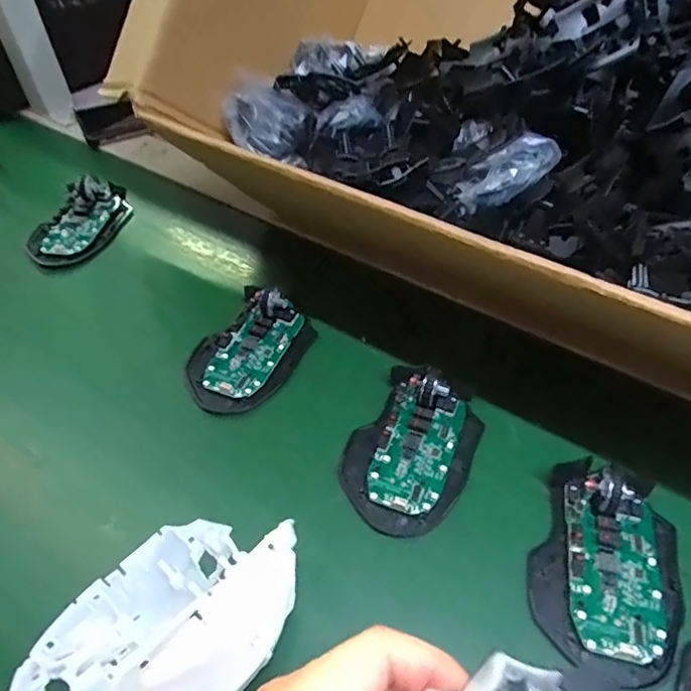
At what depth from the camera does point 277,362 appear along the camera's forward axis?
402mm

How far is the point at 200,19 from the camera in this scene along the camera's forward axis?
1.230 feet

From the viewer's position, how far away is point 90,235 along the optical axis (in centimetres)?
51.0

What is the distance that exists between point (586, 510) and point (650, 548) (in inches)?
1.42

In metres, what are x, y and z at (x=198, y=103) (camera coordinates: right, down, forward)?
(-0.111, -0.183, 0.421)

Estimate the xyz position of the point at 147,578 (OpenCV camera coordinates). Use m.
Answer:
(-0.104, 0.123, 0.294)

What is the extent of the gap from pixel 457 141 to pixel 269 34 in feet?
0.60

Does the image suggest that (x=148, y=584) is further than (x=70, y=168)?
No

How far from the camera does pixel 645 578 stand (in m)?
0.29

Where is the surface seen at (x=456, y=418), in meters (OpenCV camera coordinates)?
(0.073, 0.048, 0.363)

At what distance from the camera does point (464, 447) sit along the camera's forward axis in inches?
13.81

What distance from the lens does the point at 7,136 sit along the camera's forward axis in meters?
0.64

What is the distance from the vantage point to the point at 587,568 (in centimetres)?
29.4

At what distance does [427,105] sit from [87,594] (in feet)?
1.27

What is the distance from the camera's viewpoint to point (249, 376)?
0.39 meters

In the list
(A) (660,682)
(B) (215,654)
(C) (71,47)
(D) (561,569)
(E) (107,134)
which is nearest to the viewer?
(B) (215,654)

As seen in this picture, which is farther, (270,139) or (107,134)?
(107,134)

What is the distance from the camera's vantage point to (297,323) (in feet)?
1.39

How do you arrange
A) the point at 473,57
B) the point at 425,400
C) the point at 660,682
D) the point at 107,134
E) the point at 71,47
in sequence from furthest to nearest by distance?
the point at 71,47 > the point at 107,134 > the point at 473,57 > the point at 425,400 > the point at 660,682

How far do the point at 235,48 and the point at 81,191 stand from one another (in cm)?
21.7

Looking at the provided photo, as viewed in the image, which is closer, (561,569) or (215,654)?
(215,654)

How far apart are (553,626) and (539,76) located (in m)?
0.32

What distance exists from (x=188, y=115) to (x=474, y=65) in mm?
214
